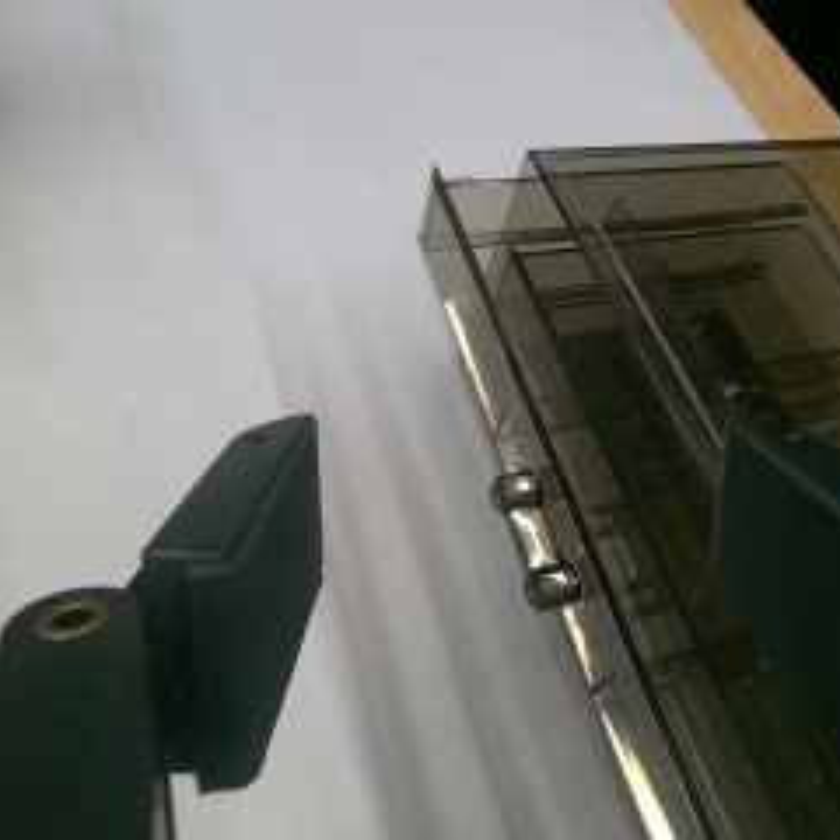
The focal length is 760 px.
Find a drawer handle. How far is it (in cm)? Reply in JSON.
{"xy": [554, 586], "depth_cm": 17.6}
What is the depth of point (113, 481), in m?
0.259
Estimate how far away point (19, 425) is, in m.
0.263
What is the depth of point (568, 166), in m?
0.236
